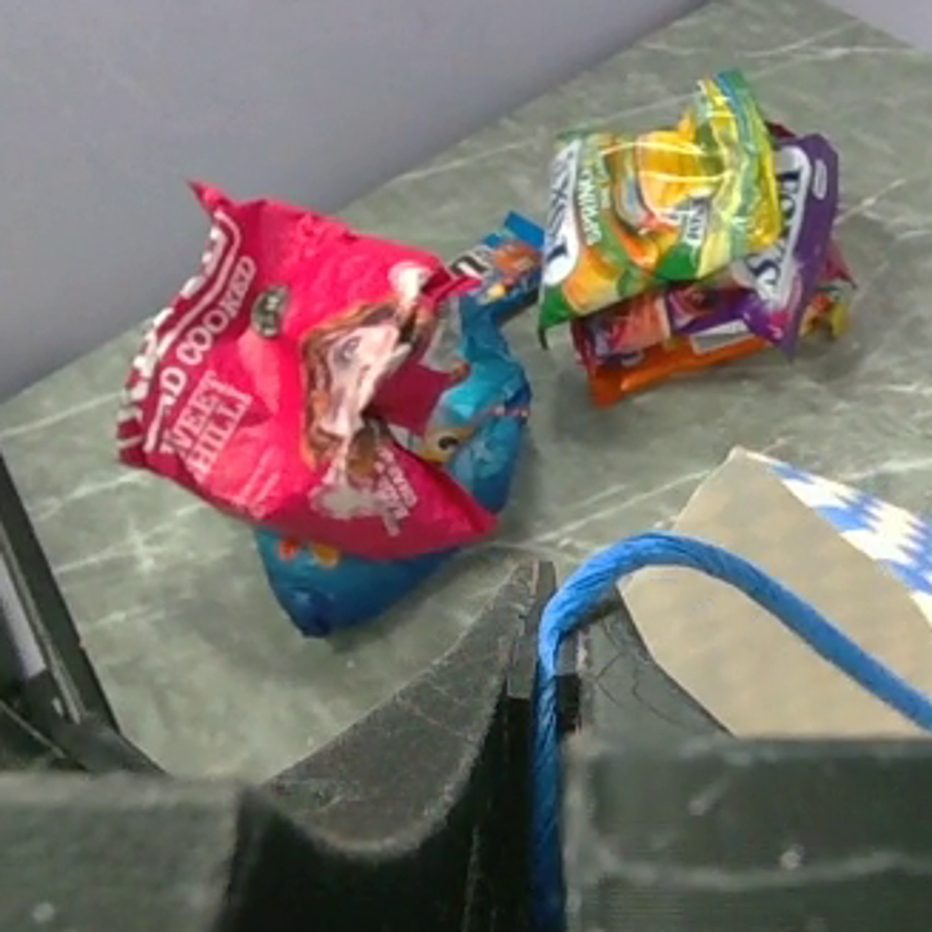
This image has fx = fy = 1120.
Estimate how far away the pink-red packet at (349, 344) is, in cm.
55.1
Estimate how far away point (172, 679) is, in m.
0.603
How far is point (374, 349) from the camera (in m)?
0.506
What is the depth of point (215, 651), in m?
0.610
